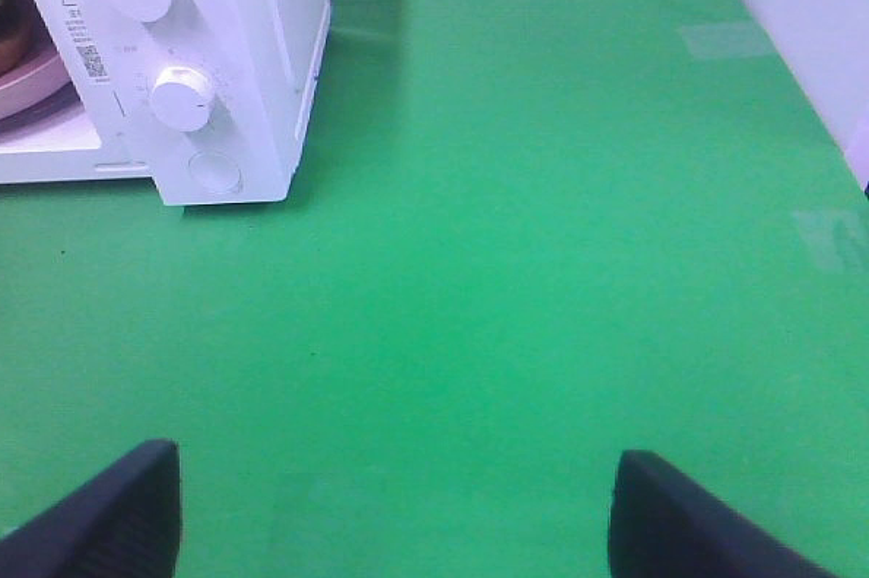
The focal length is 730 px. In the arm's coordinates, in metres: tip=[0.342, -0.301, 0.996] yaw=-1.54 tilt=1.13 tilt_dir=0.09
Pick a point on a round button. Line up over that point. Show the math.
Round button: pixel (183, 98)
Where the gripper would land: below the picture
Gap right in the picture: about -0.139 m
Gap up in the picture: about 0.335 m
Picture right, in the arm's axes = (cos(yaw), sin(yaw)) = (cos(-1.54), sin(-1.54)) = (0.031, -1.000)
Picture up, in the arm's axes = (-sin(yaw), cos(yaw)) = (1.000, 0.031)
Move = gap right * picture right + gap up * picture up = -0.139 * (0.031, -1.000) + 0.335 * (1.000, 0.031) = (0.331, 0.149) m
New position = tip + move = (0.342, -0.301) + (0.331, 0.149) = (0.673, -0.152) m
Distance to move = sqrt(0.331^2 + 0.149^2) = 0.363 m
Lined up to begin with (within 0.02 m)? 0.363 >= 0.02, so no
